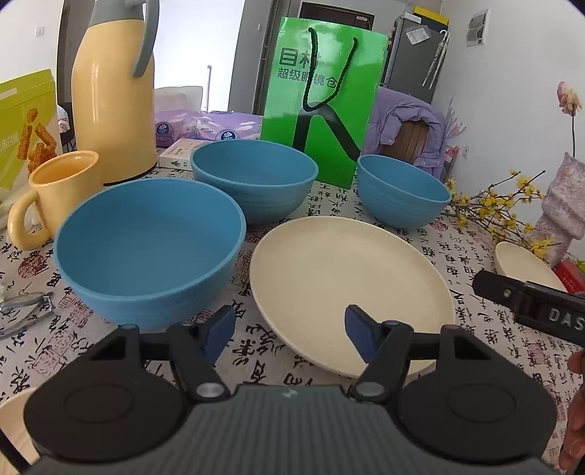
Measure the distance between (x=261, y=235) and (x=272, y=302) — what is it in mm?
110

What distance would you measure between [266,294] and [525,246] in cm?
51.9

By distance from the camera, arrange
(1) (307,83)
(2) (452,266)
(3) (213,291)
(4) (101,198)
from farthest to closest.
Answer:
(1) (307,83)
(2) (452,266)
(4) (101,198)
(3) (213,291)

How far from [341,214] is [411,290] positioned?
153 mm

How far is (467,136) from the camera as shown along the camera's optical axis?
1532 mm

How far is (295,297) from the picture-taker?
244mm

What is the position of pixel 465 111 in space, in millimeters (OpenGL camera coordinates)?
(1313, 994, -1571)

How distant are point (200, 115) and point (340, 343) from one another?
18.94 inches

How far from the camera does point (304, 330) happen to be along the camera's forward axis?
213mm

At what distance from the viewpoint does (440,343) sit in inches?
3.08

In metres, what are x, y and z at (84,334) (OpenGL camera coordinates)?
(-0.166, -0.073, -0.164)

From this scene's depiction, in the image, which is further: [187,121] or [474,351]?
[187,121]

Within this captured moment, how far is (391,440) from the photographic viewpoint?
41mm

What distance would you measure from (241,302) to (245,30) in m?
2.854

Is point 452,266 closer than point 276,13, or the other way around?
point 452,266

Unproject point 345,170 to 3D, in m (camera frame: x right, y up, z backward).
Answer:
(0.090, 0.122, -0.437)

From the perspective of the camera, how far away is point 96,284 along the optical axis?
0.181 meters

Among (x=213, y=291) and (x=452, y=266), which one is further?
(x=452, y=266)

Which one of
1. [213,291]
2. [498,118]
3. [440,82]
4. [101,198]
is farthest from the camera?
[440,82]

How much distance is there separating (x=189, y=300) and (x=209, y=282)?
1.6 cm

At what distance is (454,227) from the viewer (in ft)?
1.397

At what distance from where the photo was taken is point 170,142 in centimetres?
47.0

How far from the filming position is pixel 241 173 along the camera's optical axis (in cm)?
36.5
